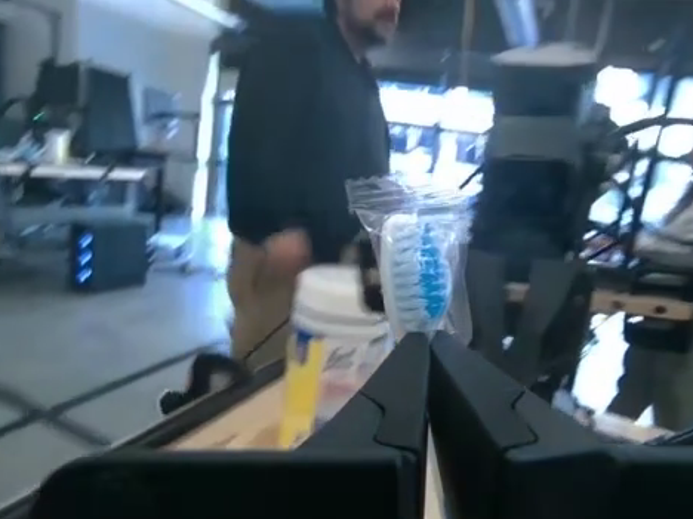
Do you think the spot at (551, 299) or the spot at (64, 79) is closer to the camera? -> The spot at (551, 299).
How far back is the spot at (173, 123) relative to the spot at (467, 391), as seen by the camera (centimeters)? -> About 438 centimeters.
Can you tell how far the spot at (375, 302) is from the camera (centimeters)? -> About 29 centimeters.
